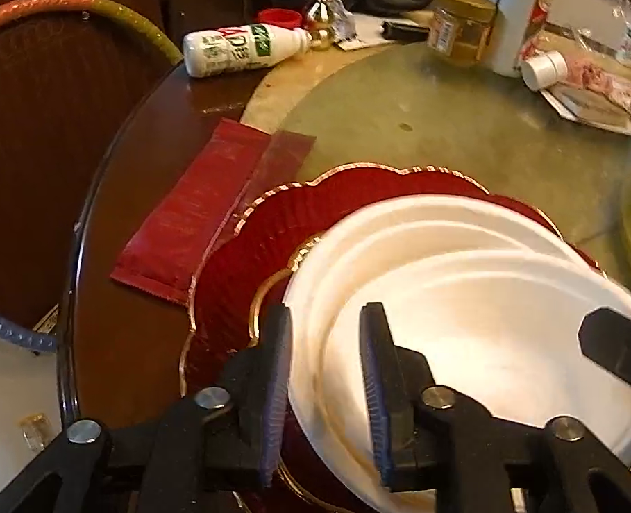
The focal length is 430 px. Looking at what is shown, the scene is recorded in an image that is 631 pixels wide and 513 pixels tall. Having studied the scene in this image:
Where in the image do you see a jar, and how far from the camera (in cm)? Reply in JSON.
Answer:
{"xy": [464, 28], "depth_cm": 41.4}

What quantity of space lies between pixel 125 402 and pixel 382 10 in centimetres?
60.5

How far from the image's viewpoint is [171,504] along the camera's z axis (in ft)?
0.183

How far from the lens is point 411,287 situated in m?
0.166

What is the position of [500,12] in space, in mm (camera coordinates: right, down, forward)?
(220, -282, 409)

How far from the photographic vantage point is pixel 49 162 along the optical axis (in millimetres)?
906

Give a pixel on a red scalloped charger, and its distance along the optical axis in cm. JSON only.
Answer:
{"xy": [234, 278], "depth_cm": 17.6}

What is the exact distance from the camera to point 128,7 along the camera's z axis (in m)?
0.949

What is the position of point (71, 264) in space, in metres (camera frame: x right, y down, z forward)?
(-0.166, 0.010, 0.259)

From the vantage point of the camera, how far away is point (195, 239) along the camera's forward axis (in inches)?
10.46

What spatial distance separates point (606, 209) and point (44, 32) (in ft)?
3.568

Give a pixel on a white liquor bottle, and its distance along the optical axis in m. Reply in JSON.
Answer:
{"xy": [519, 21], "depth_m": 0.402}

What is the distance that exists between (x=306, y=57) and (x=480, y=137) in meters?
0.230

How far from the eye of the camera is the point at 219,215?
0.280m

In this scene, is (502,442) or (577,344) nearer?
(502,442)

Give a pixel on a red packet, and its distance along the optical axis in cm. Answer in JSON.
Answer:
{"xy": [186, 222], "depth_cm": 27.3}

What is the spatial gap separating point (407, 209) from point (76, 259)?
21.8 cm

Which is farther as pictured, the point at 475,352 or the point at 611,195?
the point at 611,195

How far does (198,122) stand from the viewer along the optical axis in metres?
0.371

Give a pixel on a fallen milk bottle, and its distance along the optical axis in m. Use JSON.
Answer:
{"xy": [241, 48], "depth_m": 0.405}

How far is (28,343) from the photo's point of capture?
2.581 ft

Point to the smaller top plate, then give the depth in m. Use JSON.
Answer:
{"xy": [491, 333], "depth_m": 0.161}

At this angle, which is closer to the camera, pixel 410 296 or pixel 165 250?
pixel 410 296
